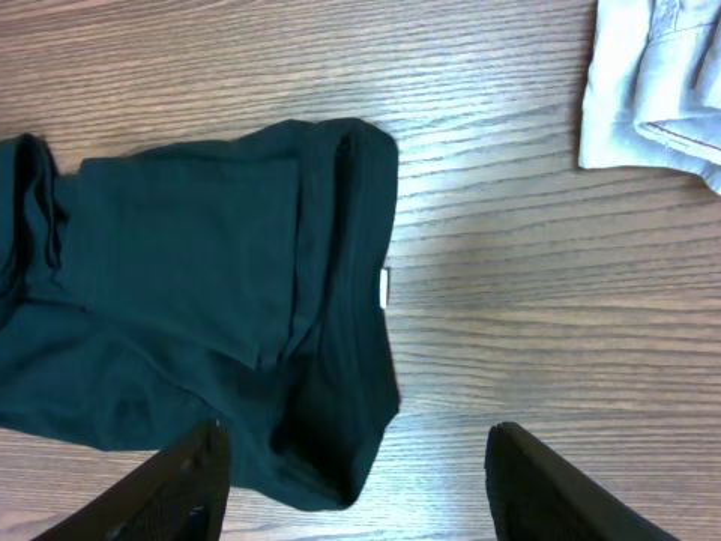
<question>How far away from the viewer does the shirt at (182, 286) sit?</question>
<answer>approximately 12.2 inches</answer>
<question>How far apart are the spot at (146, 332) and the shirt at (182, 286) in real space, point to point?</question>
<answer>approximately 2.1 inches</answer>
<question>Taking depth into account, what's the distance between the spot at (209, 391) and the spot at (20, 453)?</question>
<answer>approximately 8.1 inches</answer>
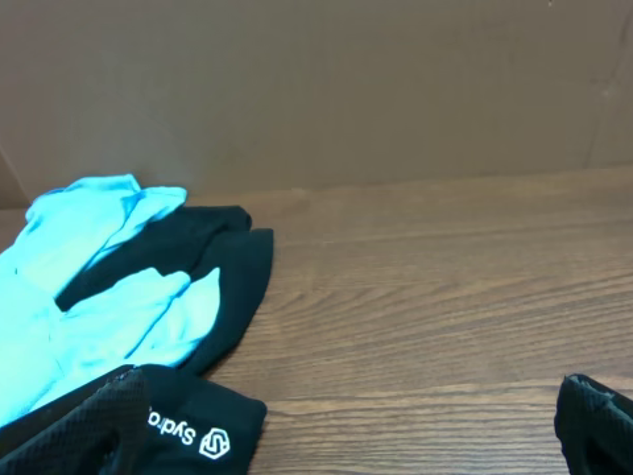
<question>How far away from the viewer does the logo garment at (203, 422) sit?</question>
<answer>approximately 10.6 inches</answer>
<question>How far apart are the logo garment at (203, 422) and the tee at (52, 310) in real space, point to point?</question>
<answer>approximately 8.8 inches</answer>
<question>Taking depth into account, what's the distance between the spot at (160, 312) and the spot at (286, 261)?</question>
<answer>approximately 5.3 inches</answer>
